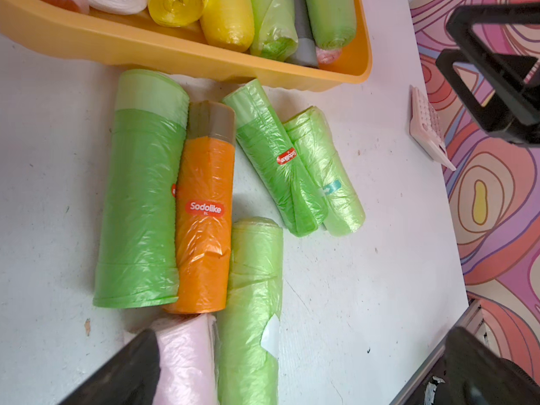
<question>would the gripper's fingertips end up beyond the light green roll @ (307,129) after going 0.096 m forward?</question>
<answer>No.</answer>
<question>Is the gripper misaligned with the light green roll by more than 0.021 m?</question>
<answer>No.</answer>
